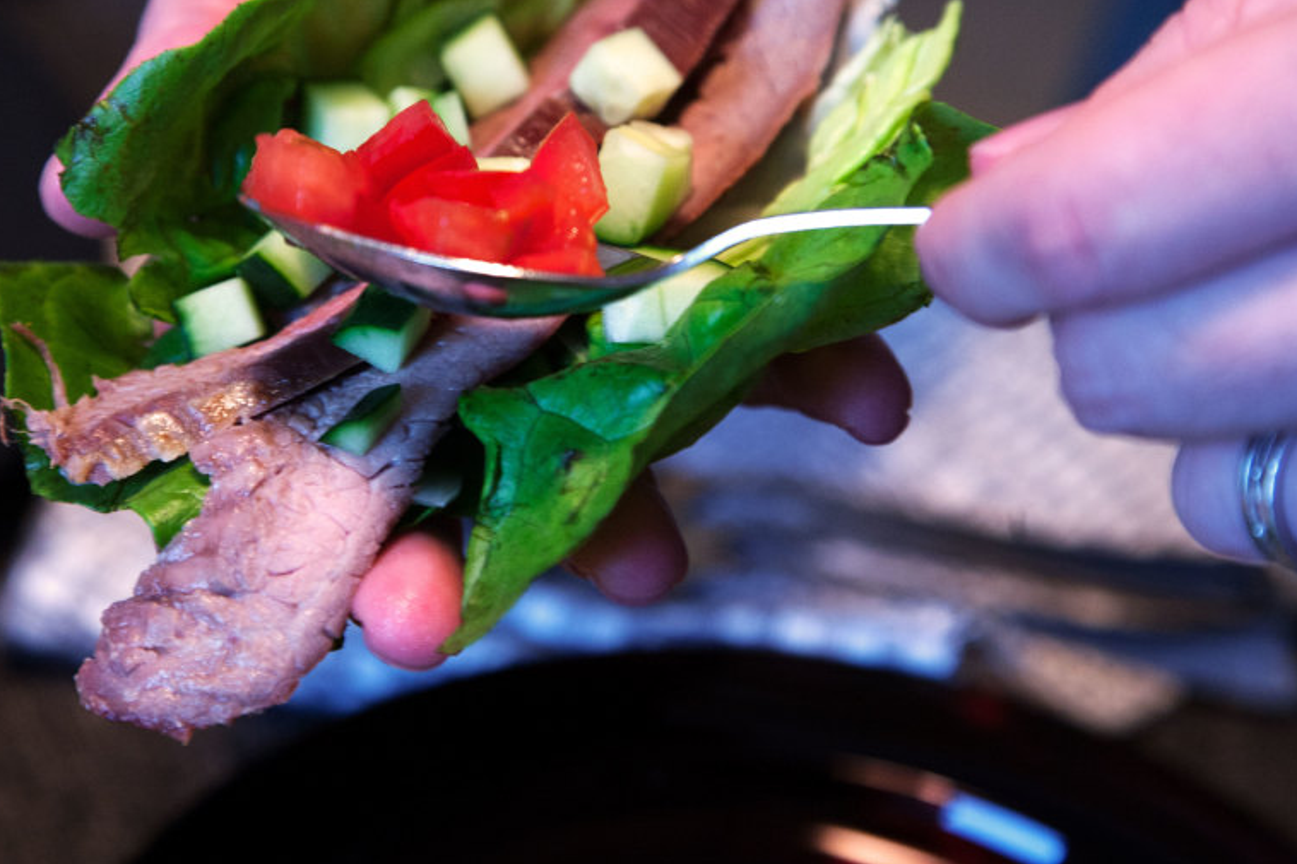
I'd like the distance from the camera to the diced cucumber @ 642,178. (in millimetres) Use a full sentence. In this image, the depth of the diced cucumber @ 642,178 is roughly 294 millimetres.
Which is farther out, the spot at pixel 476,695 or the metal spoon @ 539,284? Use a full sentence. Given the spot at pixel 476,695 and the metal spoon @ 539,284, the farther one from the lens is the spot at pixel 476,695.
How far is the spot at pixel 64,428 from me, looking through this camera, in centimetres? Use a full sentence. The spot at pixel 64,428 lies at roughly 27.3 centimetres from the camera.
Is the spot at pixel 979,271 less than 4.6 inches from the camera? no
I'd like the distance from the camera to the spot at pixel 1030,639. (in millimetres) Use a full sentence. The distance between the lens and the spot at pixel 1030,639 is 351 millimetres.
